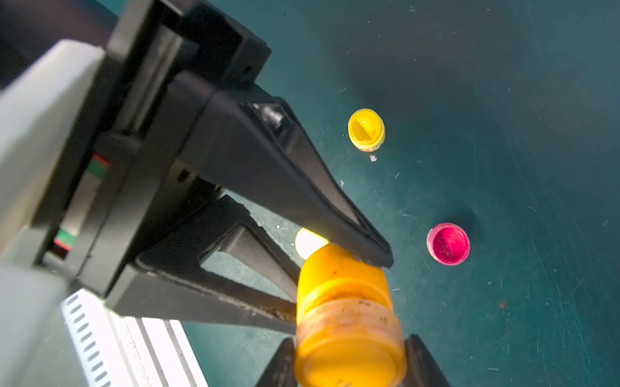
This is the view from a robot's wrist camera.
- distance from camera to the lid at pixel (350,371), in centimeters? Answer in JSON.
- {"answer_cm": 8.9}
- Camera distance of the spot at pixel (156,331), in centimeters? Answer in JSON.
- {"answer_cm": 35.4}
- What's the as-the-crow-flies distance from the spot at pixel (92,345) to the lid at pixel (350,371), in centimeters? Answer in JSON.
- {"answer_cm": 40.2}
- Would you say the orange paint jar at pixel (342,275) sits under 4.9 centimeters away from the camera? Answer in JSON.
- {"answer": false}
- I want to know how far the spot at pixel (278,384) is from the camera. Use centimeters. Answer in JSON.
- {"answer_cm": 7.7}
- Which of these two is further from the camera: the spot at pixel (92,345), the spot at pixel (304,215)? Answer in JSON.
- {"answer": "spot at pixel (92,345)"}
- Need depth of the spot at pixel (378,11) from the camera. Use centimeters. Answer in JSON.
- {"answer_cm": 30.1}
